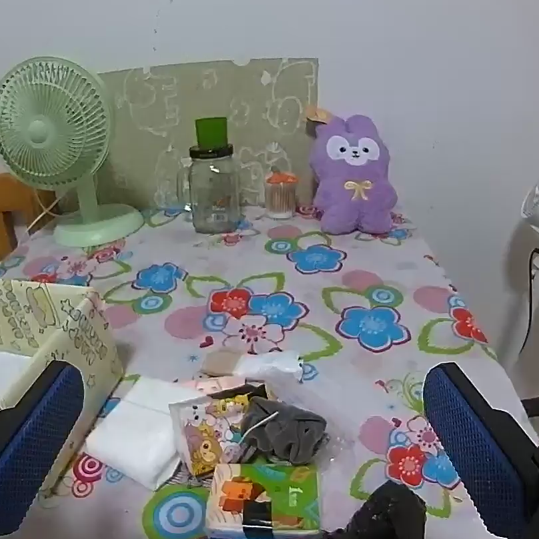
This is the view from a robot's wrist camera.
**To reach the purple plush, does the green tissue packet at (266, 499) need to go left or right, judging by the image?**
right

**The purple plush is the goal; which way does the cartoon packet at (206, 435) move relative to the camera: farther or closer?**
farther

**Does the width of the purple plush fall short of 0.06 metres?**
no

**From the viewpoint of the camera, is the white folded pack to the right or left of the grey scrunchie?**
left

**Depth relative to the camera, the purple plush vs the grey scrunchie: closer or farther?**
farther

**In the image, should the green tissue packet at (266, 499) move up or down to reach the purple plush?**
up

**The small toothpick jar is the goal: which vertical direction on screen gets the grey scrunchie there?**
up

